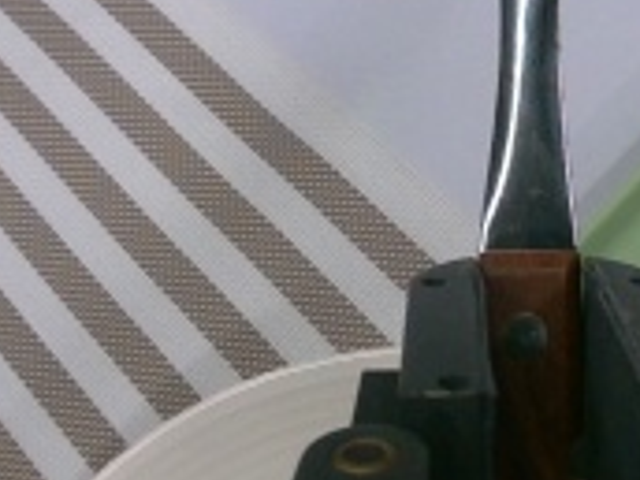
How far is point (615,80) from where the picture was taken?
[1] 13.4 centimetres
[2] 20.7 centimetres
[2]
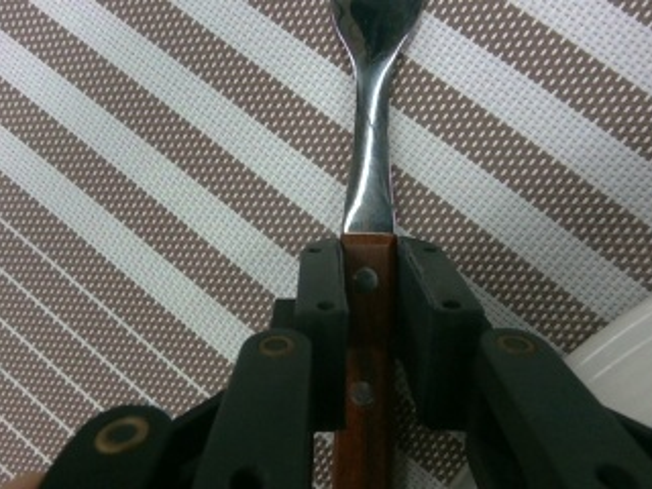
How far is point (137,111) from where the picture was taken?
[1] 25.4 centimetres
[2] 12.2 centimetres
[2]
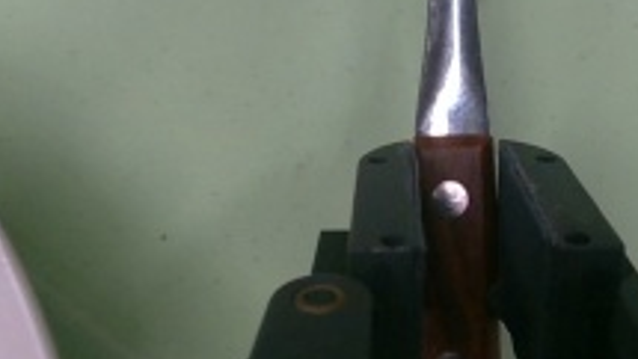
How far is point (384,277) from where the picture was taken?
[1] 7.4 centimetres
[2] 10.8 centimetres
[1]
